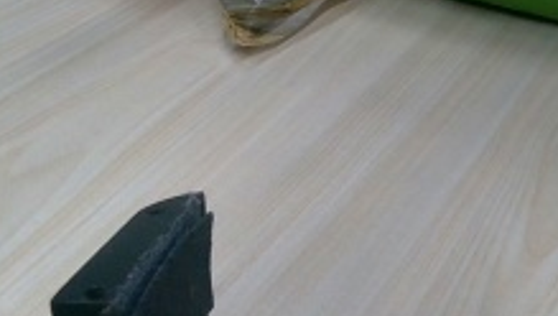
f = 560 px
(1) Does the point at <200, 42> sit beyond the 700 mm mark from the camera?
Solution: no
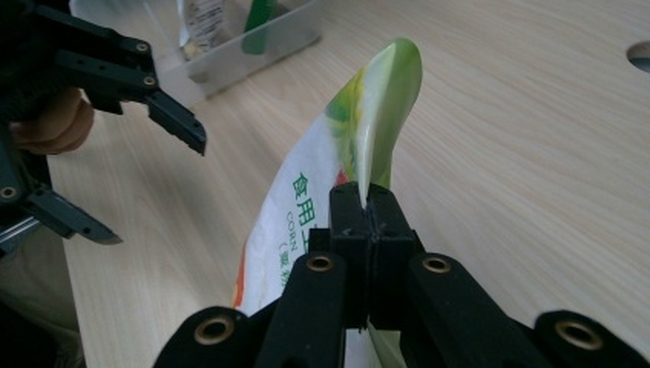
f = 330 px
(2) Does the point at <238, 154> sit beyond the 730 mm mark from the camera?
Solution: no
